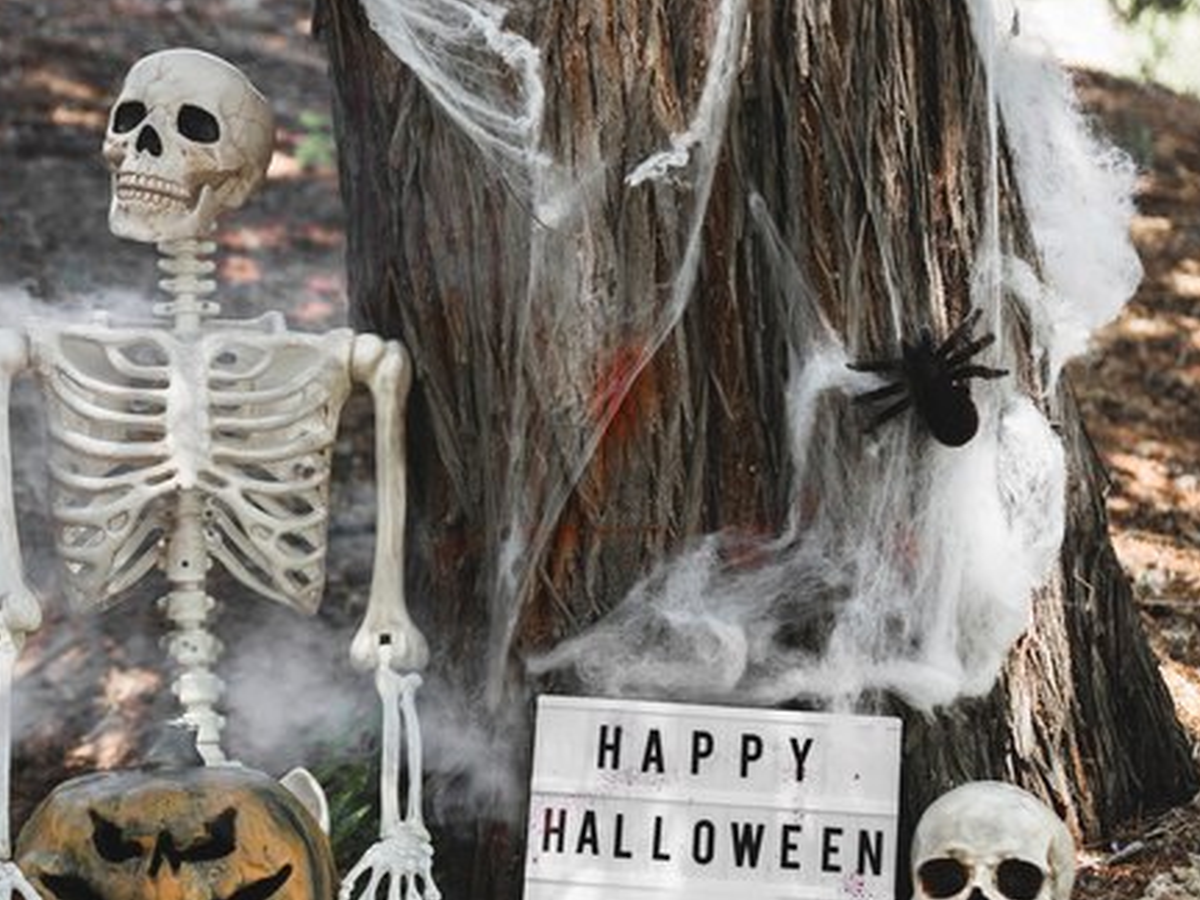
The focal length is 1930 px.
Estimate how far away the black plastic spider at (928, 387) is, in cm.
329.5
